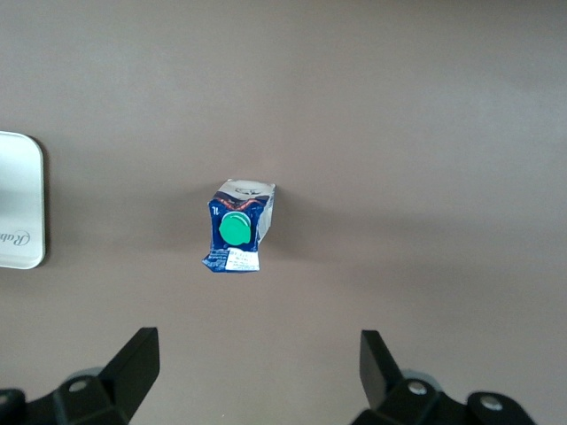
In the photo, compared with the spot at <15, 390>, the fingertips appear higher.
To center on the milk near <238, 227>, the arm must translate left.
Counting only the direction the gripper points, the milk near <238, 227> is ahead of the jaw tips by 20.7cm.
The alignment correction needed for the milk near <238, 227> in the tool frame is 3.7cm left and 2.1cm up.
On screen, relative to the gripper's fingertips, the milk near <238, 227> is higher.
